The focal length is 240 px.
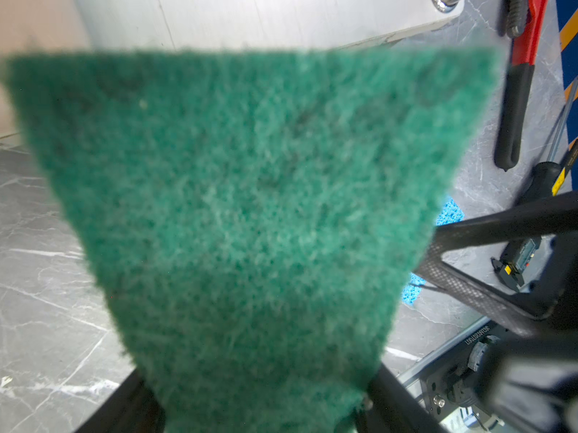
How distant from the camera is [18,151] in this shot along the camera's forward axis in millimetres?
146

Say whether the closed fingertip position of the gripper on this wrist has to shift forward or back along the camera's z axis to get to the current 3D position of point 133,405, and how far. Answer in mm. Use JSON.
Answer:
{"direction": "back", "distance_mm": 36}

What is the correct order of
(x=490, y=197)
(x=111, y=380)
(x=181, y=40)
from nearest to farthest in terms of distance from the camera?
(x=181, y=40) < (x=111, y=380) < (x=490, y=197)

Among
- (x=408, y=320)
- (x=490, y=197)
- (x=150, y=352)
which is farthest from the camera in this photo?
(x=490, y=197)

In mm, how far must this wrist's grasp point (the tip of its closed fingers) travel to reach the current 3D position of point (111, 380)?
177

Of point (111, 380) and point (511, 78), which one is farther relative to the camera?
point (511, 78)

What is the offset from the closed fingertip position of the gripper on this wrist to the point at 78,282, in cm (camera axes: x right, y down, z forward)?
(-14.9, -0.2, 7.2)

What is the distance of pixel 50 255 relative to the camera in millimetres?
159

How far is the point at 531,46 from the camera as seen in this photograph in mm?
323

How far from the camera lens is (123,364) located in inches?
7.33

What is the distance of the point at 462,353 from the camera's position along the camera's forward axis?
34.6 cm

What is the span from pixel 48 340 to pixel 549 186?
1.840 feet

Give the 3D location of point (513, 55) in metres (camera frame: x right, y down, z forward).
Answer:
(0.274, -0.186, 0.331)

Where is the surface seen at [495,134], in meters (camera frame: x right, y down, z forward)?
(0.257, -0.098, 0.338)

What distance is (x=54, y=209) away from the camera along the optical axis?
158 millimetres

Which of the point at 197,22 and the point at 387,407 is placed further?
the point at 197,22

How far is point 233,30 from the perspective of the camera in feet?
0.44

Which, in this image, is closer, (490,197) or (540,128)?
(490,197)

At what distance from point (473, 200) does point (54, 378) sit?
18.22 inches

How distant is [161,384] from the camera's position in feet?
0.20

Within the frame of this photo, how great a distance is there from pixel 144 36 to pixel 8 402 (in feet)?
0.84

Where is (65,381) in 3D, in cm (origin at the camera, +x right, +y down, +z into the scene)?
(-17.3, 12.0, 17.0)

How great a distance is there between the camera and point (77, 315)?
17.0cm

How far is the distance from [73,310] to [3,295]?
45mm

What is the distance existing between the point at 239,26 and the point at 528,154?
42.3cm

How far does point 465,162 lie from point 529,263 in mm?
192

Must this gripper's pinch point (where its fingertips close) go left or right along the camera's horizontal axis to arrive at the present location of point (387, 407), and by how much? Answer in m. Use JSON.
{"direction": "right", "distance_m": 0.037}
